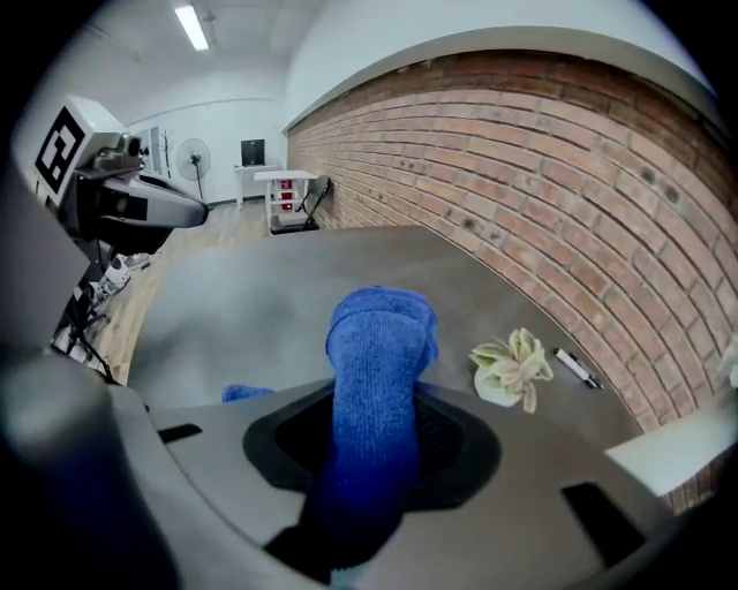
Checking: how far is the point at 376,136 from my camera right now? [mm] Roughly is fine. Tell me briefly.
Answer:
719 mm or so.
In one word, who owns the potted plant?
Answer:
Unknown
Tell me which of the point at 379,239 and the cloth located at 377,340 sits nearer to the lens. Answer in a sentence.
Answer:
The cloth located at 377,340 sits closer.
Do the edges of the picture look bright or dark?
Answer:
The corners and edges are dark, as with a fisheye lens.
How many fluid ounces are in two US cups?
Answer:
Two US cups hold 16 US fluid ounces.
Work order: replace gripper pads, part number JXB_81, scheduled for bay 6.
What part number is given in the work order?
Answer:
The part number is JXB_81.
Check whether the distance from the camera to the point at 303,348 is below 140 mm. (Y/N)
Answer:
N
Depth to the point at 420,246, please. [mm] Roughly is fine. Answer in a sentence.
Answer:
It's roughly 486 mm from the lens.
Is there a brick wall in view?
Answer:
Yes, there is.
